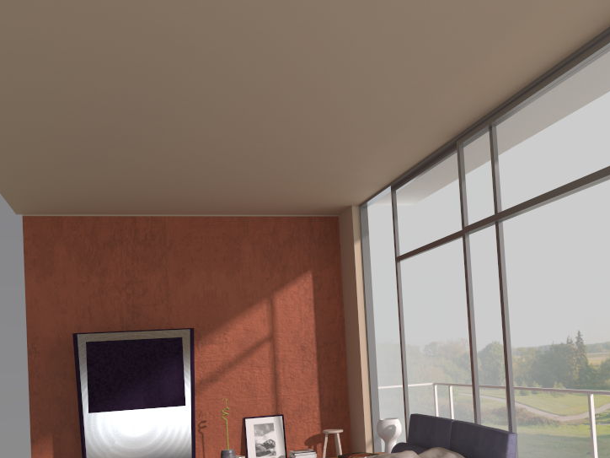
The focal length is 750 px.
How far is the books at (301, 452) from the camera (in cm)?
835.7
